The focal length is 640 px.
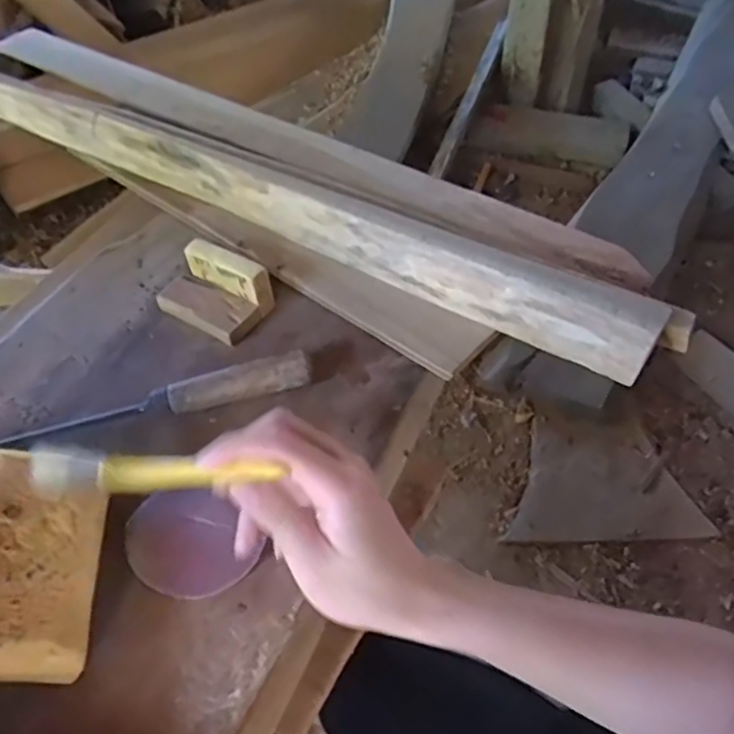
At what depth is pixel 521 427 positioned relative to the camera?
1.331 m

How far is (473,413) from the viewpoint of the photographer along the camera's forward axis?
1.372 metres

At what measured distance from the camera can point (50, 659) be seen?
36.2 centimetres

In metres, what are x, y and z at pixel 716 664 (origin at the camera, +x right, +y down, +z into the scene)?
(0.217, 0.184, 0.381)

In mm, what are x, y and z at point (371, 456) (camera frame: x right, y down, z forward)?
(4, 70, 504)

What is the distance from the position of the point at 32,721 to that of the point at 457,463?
3.337 ft

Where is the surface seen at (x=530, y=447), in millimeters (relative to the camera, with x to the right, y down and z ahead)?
(338, 167, 1304)

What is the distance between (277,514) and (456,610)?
0.374ft

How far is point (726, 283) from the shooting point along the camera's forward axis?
56.48 inches

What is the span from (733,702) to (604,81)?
2078mm

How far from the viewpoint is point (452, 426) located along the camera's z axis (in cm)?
136.4

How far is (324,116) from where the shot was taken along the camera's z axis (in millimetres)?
1894

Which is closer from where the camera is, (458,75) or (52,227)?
(52,227)

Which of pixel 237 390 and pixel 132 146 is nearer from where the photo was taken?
pixel 237 390

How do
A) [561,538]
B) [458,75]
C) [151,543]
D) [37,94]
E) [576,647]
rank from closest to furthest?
[576,647] < [151,543] < [37,94] < [561,538] < [458,75]

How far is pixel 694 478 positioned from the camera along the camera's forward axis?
122.7 cm

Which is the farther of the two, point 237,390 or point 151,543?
point 237,390

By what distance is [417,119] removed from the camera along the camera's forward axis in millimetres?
1996

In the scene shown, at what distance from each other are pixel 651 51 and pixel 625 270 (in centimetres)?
214.5

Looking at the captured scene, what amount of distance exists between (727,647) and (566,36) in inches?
79.22

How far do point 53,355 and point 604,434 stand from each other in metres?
1.064

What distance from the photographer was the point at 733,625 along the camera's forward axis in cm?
105.7

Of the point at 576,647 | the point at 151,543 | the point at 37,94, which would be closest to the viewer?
the point at 576,647
